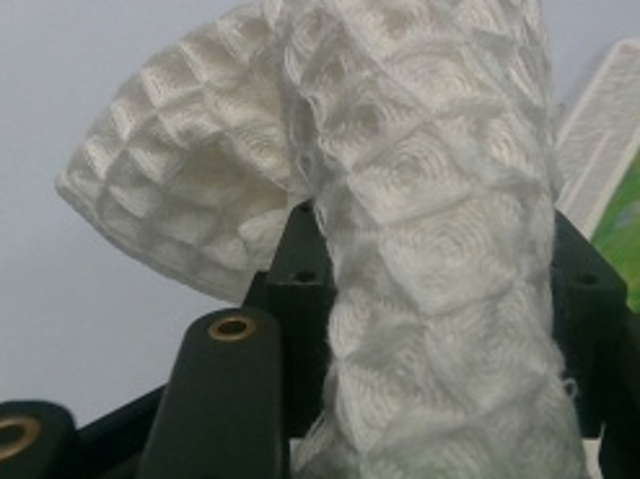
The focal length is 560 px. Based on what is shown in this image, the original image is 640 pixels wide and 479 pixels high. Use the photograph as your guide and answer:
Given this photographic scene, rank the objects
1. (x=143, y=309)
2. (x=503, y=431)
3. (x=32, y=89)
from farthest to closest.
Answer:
(x=32, y=89)
(x=143, y=309)
(x=503, y=431)

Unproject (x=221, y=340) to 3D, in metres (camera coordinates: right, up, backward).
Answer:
(-0.012, -0.013, -0.074)

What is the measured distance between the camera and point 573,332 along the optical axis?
0.249 ft

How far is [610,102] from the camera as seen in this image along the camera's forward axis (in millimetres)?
223

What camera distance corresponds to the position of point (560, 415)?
0.066m

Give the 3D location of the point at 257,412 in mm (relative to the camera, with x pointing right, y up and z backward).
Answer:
(-7, -19, -61)

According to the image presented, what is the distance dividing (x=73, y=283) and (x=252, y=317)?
17.4 centimetres

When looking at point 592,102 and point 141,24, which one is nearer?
point 592,102

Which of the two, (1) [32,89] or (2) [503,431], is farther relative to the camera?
(1) [32,89]

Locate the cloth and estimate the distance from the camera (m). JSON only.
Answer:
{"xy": [426, 278], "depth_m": 0.068}

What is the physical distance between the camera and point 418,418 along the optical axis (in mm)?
63

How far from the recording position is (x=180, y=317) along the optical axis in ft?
0.717

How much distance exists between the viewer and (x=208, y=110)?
0.355ft

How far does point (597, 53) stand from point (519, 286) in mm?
223

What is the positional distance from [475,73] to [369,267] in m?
0.032

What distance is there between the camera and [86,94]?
10.59 inches

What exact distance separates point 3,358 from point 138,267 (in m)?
0.057

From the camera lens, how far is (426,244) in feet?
0.230
